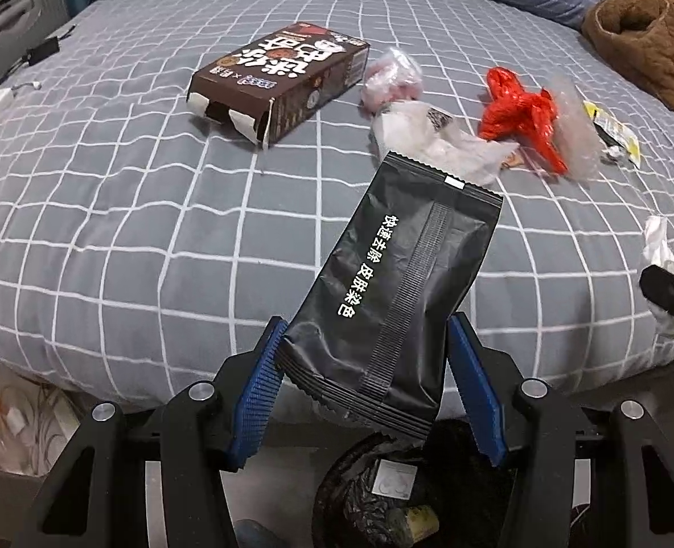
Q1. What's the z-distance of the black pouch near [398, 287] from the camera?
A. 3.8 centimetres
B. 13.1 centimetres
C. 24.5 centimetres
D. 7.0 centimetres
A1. B. 13.1 centimetres

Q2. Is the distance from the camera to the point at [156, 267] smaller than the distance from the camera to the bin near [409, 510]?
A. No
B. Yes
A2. B. Yes

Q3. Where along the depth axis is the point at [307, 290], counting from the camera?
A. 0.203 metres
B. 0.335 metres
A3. A. 0.203 metres

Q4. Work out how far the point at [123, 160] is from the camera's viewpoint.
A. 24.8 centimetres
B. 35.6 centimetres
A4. A. 24.8 centimetres

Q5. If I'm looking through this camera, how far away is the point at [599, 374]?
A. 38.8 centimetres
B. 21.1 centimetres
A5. B. 21.1 centimetres

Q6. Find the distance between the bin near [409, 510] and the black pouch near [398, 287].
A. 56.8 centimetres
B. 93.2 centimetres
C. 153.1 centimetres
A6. A. 56.8 centimetres

